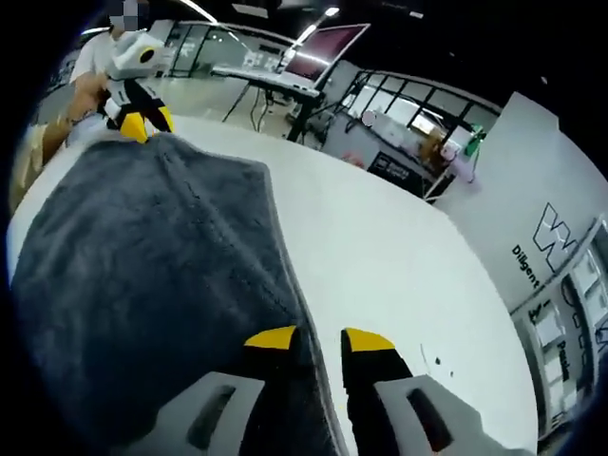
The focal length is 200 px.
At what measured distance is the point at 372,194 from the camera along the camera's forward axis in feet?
1.392

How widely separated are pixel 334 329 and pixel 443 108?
431.1 centimetres

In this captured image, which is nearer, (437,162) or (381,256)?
(381,256)

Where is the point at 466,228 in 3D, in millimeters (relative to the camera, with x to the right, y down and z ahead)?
(1784, -108, 1885)

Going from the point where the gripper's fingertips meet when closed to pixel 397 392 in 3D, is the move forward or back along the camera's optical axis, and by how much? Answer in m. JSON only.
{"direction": "back", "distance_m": 0.072}

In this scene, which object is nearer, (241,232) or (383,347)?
(383,347)

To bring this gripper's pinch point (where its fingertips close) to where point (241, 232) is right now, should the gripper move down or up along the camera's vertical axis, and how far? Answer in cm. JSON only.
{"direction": "up", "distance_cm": 6.0}

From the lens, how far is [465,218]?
189.5 centimetres

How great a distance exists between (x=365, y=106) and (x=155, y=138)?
237.49 inches

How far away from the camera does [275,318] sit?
5.07 inches

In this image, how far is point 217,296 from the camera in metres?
0.126

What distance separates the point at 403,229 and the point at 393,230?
4.3 centimetres

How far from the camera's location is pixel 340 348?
0.147 metres

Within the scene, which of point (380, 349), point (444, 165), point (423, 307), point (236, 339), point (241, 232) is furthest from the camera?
point (444, 165)

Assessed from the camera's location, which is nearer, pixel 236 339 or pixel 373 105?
pixel 236 339

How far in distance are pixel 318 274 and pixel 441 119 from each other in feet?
13.632

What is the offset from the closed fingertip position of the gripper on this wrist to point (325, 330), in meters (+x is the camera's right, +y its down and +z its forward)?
(-0.003, 0.021, 0.026)

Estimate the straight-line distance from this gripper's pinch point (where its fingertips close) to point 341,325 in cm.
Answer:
4.4

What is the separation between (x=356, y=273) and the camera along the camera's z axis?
0.727 feet

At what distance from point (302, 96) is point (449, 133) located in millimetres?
3570

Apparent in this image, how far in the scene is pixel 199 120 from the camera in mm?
326

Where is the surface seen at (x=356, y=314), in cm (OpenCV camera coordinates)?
(3.9, 7.4, 17.9)

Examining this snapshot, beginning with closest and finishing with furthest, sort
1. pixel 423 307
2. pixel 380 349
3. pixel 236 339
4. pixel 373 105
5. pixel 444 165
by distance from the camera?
pixel 380 349, pixel 236 339, pixel 423 307, pixel 444 165, pixel 373 105

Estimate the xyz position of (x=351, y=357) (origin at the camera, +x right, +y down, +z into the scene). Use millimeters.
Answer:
(17, 55, 80)

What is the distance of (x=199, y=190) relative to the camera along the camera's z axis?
0.176 metres

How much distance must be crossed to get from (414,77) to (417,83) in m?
0.215

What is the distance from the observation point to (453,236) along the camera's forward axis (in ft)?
1.945
